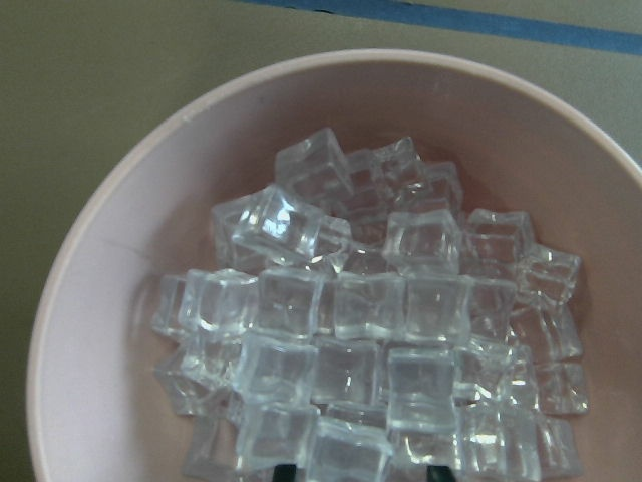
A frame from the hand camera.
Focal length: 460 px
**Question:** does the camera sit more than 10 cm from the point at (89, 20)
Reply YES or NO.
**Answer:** YES.

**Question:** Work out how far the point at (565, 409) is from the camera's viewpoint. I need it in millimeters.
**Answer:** 176

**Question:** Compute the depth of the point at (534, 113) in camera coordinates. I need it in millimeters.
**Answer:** 137

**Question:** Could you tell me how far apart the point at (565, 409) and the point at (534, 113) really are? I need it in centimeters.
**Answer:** 11

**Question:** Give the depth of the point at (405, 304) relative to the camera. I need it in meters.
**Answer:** 0.17

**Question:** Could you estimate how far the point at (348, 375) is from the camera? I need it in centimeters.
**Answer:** 17

